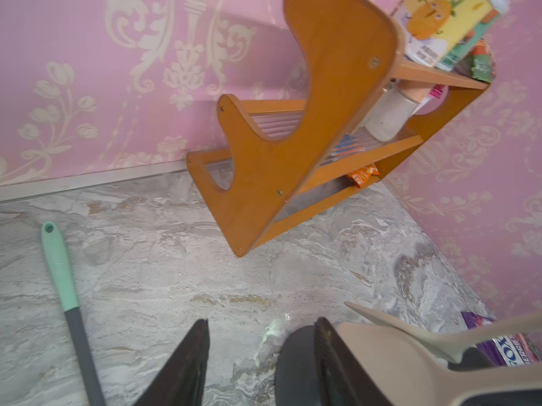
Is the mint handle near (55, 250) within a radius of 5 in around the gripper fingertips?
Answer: no
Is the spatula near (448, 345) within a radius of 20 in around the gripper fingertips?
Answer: yes
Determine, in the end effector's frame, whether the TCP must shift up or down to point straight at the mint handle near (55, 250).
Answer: down
